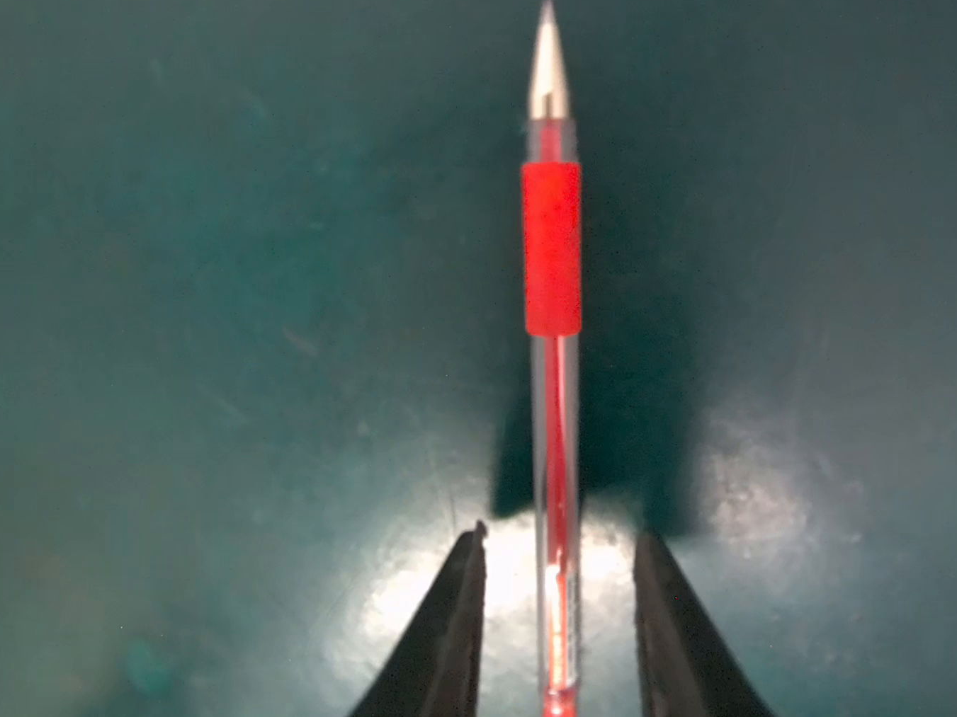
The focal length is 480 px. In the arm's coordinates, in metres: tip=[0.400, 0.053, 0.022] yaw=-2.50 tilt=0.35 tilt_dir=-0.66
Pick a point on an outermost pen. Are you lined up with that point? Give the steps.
Outermost pen: at (552, 172)
Where the gripper would land: (555, 547)
Offset right in the picture ≈ -0.001 m
Offset up in the picture ≈ 0.072 m
Picture right, in the arm's axes = (cos(yaw), sin(yaw)) = (cos(-2.50), sin(-2.50)) = (-0.801, -0.598)
Picture up, in the arm's axes = (-sin(yaw), cos(yaw)) = (0.598, -0.801)
Move = offset right × picture right + offset up × picture up = -0.001 × (-0.801, -0.598) + 0.072 × (0.598, -0.801) = (0.044, -0.057) m
New position = tip + move = (0.400, 0.053) + (0.044, -0.057) = (0.444, -0.004) m
Distance to move = √(0.044² + (-0.057)²) = 0.072 m
Lined up (within 0.02 m)? 0.072 ≥ 0.02, so no
